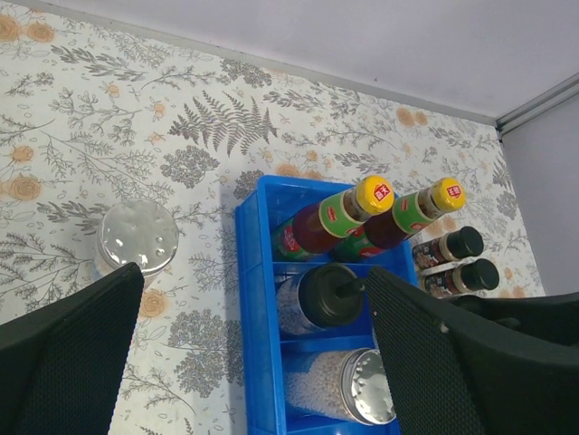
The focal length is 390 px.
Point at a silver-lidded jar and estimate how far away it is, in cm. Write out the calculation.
Pixel: (137, 235)
Opposite edges: (98, 230), (176, 251)
Size in the image = √((176 - 98)² + (251 - 230)²) = 81 px
Real size ≈ 5.6 cm
Depth = focal length · real size / size in the image = 390 · 5.6 / 81 = 27.0 cm
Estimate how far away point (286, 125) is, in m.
0.570
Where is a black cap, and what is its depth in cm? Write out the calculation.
Pixel: (478, 272)
Opposite edges: (460, 275), (497, 273)
Size in the image = √((497 - 460)² + (275 - 273)²) = 37 px
Real size ≈ 4.6 cm
Depth = focal length · real size / size in the image = 390 · 4.6 / 37 = 48.5 cm
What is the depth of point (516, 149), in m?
0.826
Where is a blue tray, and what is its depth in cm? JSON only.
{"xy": [283, 194], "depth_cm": 44.9}
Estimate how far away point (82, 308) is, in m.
0.098
